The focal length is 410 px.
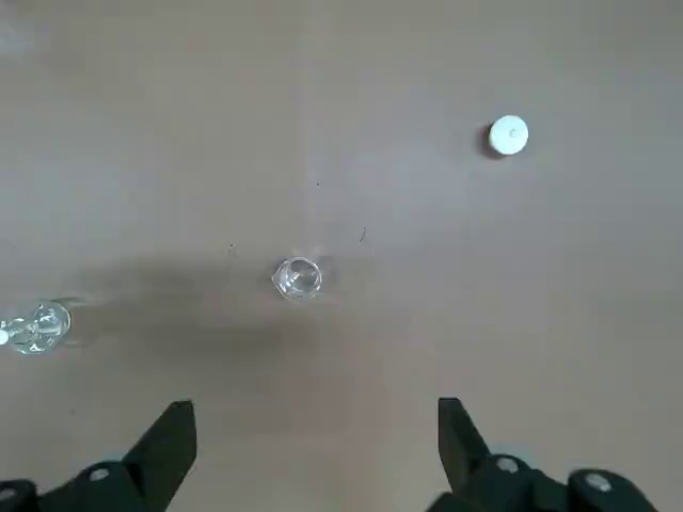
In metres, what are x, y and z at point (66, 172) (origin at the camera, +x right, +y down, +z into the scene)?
(-0.404, -0.125, 0.600)

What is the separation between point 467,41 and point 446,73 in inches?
2.08

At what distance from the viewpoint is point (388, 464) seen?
0.645 m

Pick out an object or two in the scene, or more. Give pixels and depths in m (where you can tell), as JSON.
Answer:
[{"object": "beaker", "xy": [298, 278]}, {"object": "tabletop", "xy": [352, 203], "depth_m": 0.604}]

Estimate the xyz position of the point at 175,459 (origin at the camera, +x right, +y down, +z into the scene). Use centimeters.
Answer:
(-5.0, 6.1, 12.3)

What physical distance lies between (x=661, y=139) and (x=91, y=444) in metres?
0.973

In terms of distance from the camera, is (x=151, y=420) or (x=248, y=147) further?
(x=151, y=420)

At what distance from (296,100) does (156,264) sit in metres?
0.316

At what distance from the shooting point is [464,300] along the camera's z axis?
0.618 m

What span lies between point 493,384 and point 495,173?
319 millimetres

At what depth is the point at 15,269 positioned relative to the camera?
2.016 ft

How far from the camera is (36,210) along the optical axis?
0.606 metres

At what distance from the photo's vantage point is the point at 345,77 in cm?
58.6

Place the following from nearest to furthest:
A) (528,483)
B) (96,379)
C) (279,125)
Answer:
(528,483), (279,125), (96,379)

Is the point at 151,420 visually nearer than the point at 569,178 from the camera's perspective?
No

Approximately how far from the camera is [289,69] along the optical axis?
23.03 inches

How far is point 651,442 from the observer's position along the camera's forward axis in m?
0.638

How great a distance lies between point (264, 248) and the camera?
2.003 feet
